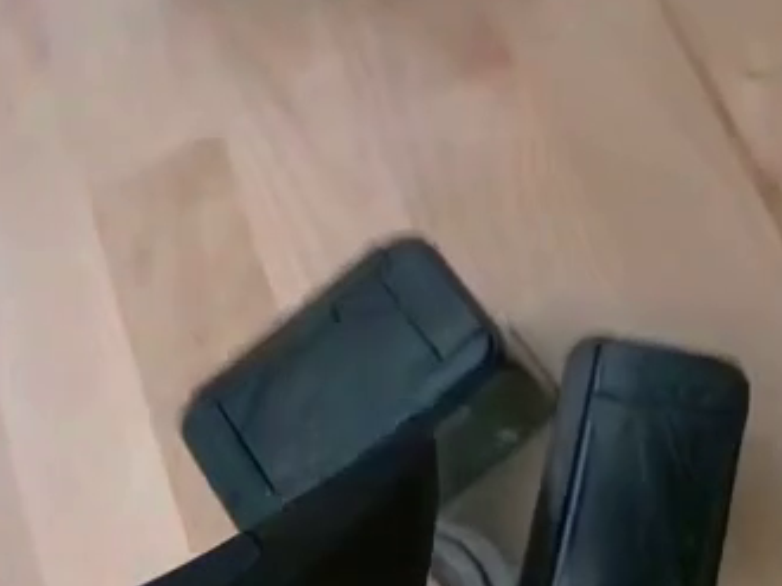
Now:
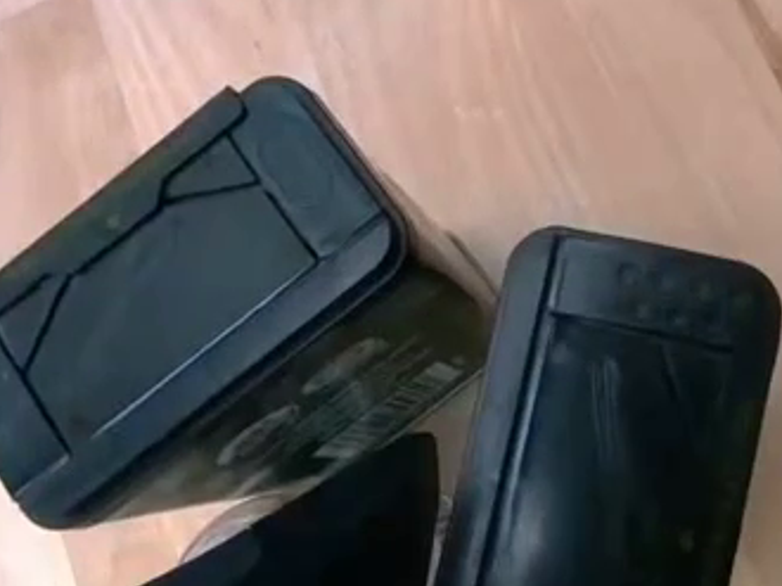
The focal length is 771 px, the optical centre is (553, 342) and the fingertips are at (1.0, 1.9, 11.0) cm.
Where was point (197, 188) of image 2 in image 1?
[358, 312]
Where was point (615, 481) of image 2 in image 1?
[641, 503]
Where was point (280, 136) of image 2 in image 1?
[413, 277]
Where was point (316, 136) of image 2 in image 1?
[436, 277]
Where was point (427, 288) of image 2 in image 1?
[506, 374]
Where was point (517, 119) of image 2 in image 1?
[560, 236]
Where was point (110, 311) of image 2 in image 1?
[299, 394]
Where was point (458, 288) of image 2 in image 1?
[527, 374]
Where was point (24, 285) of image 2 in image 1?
[243, 378]
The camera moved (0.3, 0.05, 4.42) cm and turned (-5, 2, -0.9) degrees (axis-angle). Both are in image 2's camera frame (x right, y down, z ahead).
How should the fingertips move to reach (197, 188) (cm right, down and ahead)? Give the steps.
Match in image 1: (358, 312)
Lens distortion: small
Corrected for the turn = (358, 312) rotated by (5, -2, 0.9) degrees = (329, 240)
Parallax in x = 329 - 197 = 132 px
Pixels from centre = 329 - 553 = -224 px
Depth = (focal length * move right - pixels from centre * move ahead) / parallax = (771 * 0.3 - (-224) * 4.42) / 132 = (231.3 - (-990.08)) / 132 = 1221.38 / 132 = 9.3 cm
Right of the camera = (x - centre x) * depth / focal length = (197 - 553) * 9.3 / 771 = -4.3 cm
Down from the camera = (y - centre y) * depth / focal length = (188 - 342) * 9.3 / 771 = -1.9 cm
Offset = (right, down, depth) - fingertips = (-4.3, -1.9, 9.3) - (1.0, 1.9, 11.0) = (-5.3, -3.8, -1.7) cm
Would closing now pinch that exact spot? no
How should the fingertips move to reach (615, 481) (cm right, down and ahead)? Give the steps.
Match in image 1: (641, 503)
Lens distortion: small
Corrected for the turn = (641, 503) rotated by (5, -2, 0.9) degrees = (611, 435)
Parallax in y = 435 - 481 = -46 px
Pixels from centre = 435 - 342 = 93 px
Depth = (focal length * move down - pixels from centre * move ahead) / parallax = (771 * 0.05 - 93 * 4.42) / (-46) = (38.55 - 411.06) / (-46) = -372.51 / (-46) = 8.1 cm
Right of the camera = (x - centre x) * depth / focal length = (615 - 553) * 8.1 / 771 = 0.7 cm
Down from the camera = (y - centre y) * depth / focal length = (481 - 342) * 8.1 / 771 = 1.5 cm
Offset = (right, down, depth) - fingertips = (0.7, 1.5, 8.1) - (1.0, 1.9, 11.0) = (-0.3, -0.4, -2.9) cm
Would closing now pinch that exact spot? maybe
